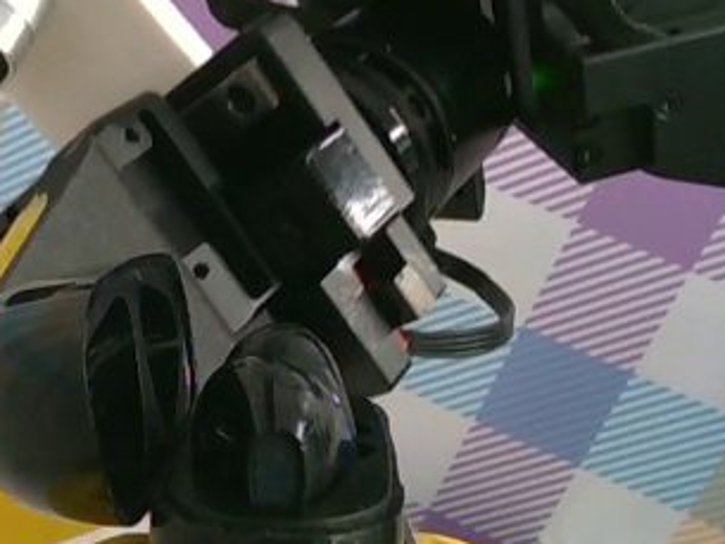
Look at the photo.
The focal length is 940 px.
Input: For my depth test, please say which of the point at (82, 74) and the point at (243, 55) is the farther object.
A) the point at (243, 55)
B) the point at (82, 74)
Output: B)
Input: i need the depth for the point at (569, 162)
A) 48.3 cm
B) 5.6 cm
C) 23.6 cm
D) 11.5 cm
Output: C)
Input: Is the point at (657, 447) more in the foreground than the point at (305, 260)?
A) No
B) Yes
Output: A)
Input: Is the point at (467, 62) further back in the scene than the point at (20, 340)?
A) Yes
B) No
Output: A)
